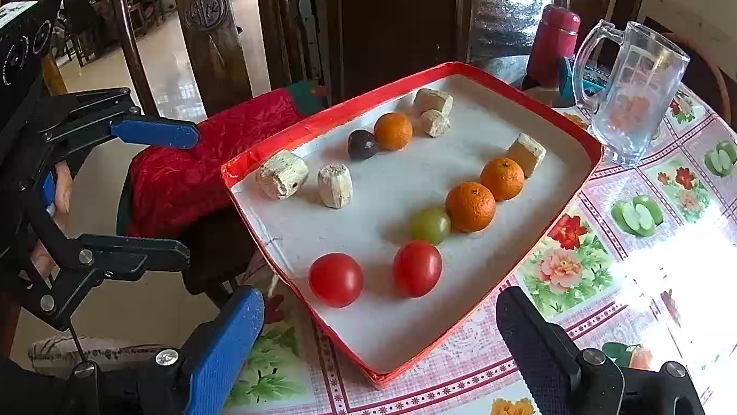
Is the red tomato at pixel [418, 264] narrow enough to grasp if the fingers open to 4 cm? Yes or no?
yes
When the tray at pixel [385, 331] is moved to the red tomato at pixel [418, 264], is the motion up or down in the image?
up
